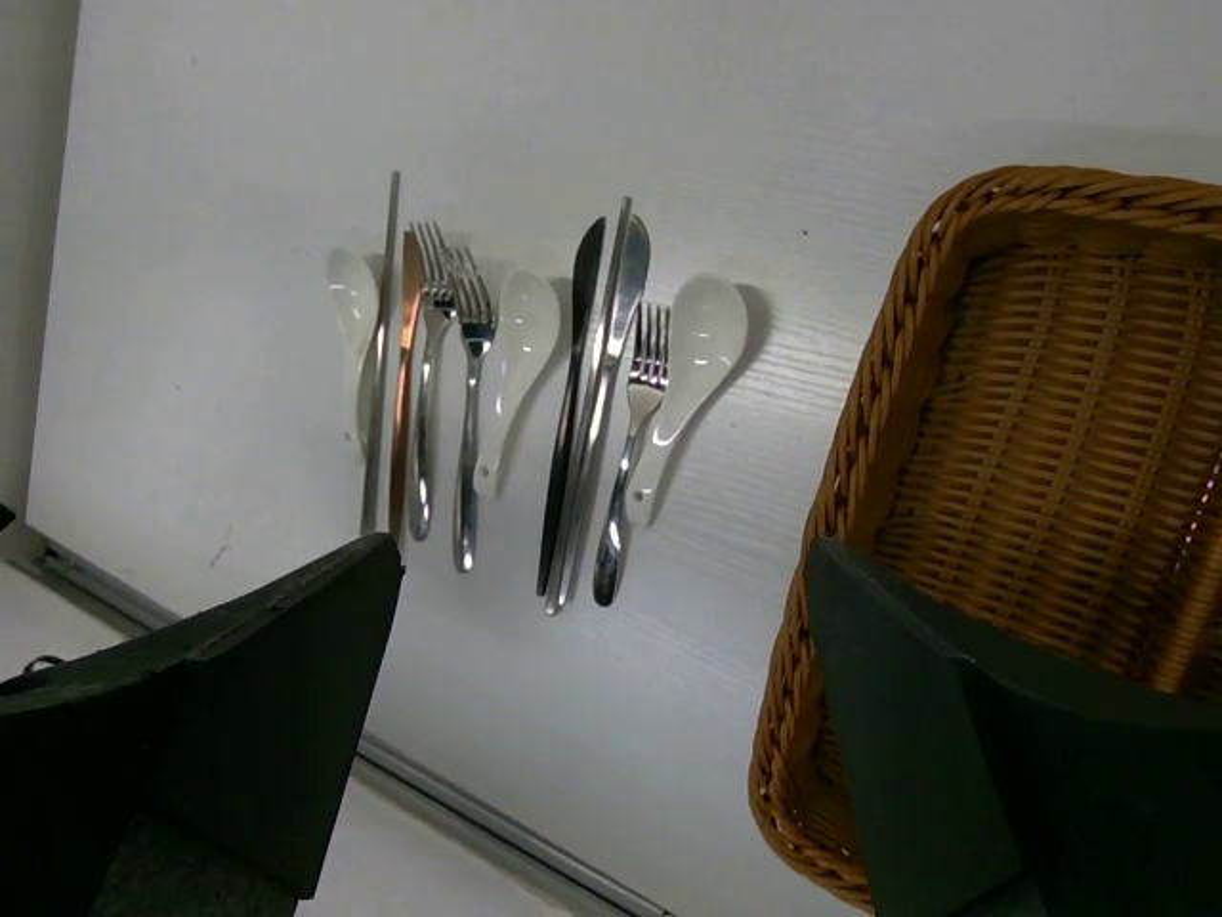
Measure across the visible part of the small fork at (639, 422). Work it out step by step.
Actual size ≈ 16.3 cm
Edges: (609, 605), (659, 305)
Size in pixels = √((659 - 609)² + (605 - 305)²) = 304 px
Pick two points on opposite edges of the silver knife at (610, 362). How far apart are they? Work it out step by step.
Actual size ≈ 21.8 cm
Edges: (562, 609), (638, 219)
Size in pixels = √((638 - 562)² + (609 - 219)²) = 397 px
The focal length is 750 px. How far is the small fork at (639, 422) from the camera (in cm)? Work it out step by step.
Distance from the camera = focal length × actual size / size in pixels = 750 × 16.3 / 304 = 40.2 cm
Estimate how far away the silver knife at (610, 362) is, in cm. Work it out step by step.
Distance from the camera = focal length × actual size / size in pixels = 750 × 21.8 / 397 = 41.2 cm
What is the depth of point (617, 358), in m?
0.404
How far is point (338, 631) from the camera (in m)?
0.120
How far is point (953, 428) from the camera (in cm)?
32.5
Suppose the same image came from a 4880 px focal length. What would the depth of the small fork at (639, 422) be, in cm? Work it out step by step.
Distance from the camera = focal length × actual size / size in pixels = 4880 × 16.3 / 304 = 261.7 cm
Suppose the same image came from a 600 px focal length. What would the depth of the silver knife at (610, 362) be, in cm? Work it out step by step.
Distance from the camera = focal length × actual size / size in pixels = 600 × 21.8 / 397 = 32.9 cm
